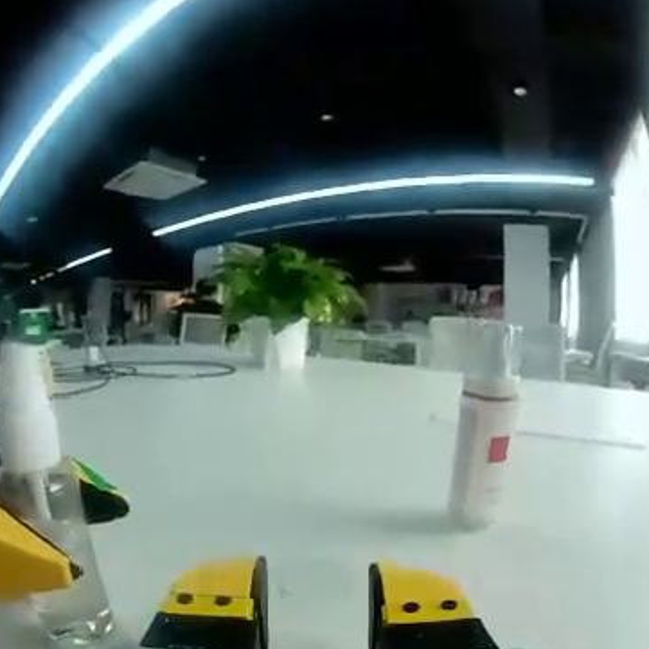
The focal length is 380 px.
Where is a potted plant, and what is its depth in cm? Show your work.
Location: (281, 288)
Endpoints: (243, 331), (319, 259)
Size in pixels = √((319 − 243)² + (331 − 259)²) = 105 px
Physical size ≈ 25.5 cm
Distance = focal length × physical size / size in pixels = 380 × 25.5 / 105 = 92.3 cm
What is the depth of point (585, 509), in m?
0.214
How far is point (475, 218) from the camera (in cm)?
405.9
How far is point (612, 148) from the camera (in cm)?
216.3
